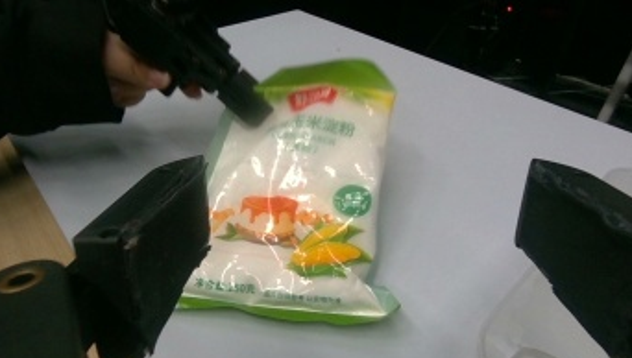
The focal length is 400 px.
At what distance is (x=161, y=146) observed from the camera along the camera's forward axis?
0.391 meters

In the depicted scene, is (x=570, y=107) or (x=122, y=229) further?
(x=570, y=107)

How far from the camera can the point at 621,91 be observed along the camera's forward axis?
147.2cm

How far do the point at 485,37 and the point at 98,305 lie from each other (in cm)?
206.1

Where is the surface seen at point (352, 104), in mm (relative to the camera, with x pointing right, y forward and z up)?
(29, 317, 59)

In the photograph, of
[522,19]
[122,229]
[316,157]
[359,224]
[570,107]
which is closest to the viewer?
[122,229]

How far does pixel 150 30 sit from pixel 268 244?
0.164 m

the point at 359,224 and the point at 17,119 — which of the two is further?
the point at 17,119

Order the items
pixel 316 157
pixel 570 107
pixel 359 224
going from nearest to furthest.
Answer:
1. pixel 359 224
2. pixel 316 157
3. pixel 570 107

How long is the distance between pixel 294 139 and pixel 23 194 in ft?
0.774

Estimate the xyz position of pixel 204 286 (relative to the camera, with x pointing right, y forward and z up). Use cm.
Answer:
(-6.9, 25.1, -6.6)

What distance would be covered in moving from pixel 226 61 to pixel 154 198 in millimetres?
267

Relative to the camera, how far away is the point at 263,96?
32.0 centimetres

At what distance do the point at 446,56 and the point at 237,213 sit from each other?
1.727m

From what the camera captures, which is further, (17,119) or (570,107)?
(570,107)

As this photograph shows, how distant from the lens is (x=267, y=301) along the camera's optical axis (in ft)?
0.802

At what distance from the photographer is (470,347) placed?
9.36 inches

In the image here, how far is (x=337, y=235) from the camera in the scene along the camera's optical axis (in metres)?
0.266

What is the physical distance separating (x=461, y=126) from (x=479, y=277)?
0.680 ft

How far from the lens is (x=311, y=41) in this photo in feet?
2.051

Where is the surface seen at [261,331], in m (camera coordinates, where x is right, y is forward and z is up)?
(-0.032, 0.245, -0.091)

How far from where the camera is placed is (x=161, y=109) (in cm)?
44.8

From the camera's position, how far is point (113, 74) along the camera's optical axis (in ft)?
0.980
